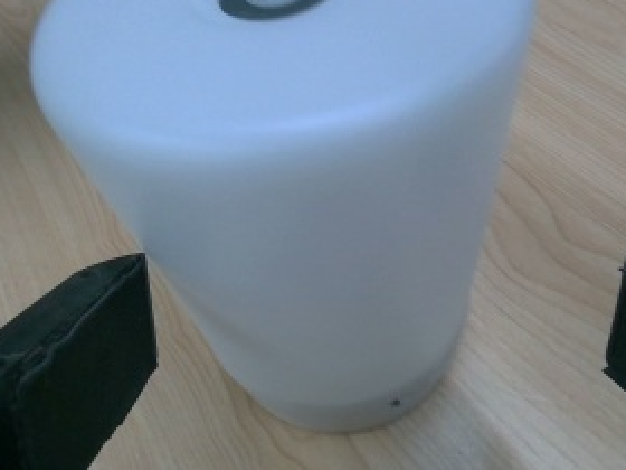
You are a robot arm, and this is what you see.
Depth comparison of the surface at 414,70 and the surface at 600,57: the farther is the surface at 600,57.
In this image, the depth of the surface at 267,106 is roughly 66mm.
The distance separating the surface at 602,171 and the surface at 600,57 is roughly 80mm.
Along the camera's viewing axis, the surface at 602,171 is 196mm out.
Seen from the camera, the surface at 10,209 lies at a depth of 237mm.
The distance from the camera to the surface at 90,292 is 75mm.
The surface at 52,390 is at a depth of 64mm.
